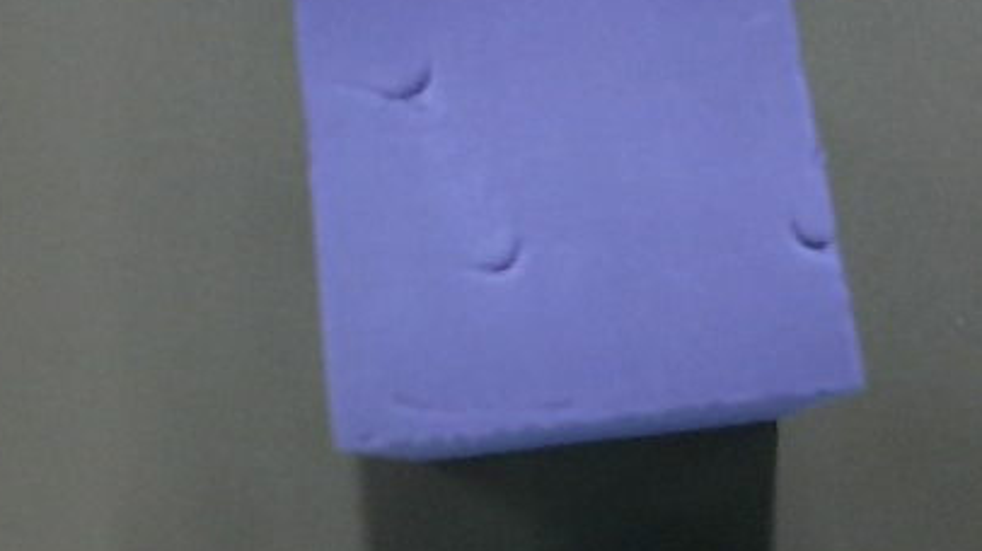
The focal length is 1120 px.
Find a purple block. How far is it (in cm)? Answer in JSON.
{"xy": [574, 221], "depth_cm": 13.0}
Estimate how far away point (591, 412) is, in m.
0.126
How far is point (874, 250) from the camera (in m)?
0.188
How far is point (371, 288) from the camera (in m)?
0.129
